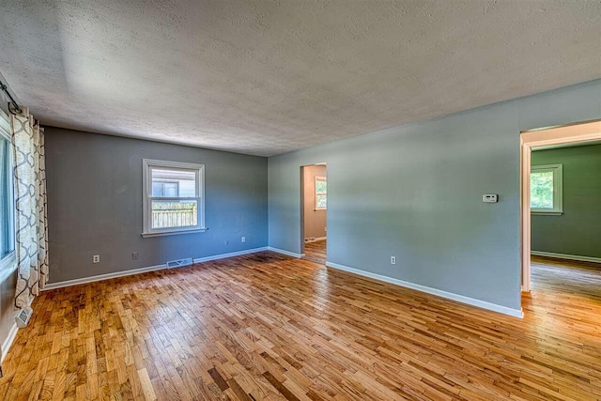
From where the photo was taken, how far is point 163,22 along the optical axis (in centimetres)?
147

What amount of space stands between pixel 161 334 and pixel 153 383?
2.36 ft

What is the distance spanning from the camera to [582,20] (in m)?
1.48

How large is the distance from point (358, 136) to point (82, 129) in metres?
4.51

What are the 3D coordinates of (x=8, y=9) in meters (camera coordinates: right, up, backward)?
(-1.65, 1.08, -1.36)

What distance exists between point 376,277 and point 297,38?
362cm

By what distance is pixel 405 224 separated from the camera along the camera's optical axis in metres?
3.69

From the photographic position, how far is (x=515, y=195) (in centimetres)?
274

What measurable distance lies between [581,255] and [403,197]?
4.63 m

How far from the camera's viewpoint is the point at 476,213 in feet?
9.89

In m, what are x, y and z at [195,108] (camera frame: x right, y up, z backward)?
(-1.27, 1.12, -2.92)

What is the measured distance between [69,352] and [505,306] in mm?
4459

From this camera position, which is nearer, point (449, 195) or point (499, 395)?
point (499, 395)

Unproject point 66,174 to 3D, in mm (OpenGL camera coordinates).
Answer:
(-3709, 416, -3809)

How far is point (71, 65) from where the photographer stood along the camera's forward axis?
1954 millimetres

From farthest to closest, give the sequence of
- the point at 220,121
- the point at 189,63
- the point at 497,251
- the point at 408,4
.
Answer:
the point at 220,121
the point at 497,251
the point at 189,63
the point at 408,4

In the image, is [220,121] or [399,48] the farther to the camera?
[220,121]

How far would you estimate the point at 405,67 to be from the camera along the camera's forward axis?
6.60 feet

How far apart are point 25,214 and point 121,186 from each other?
1.70 m

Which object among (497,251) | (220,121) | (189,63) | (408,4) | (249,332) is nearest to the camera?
(408,4)

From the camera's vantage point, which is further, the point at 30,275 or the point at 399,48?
the point at 30,275

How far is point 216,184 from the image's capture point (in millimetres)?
5484

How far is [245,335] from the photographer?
2.37 metres
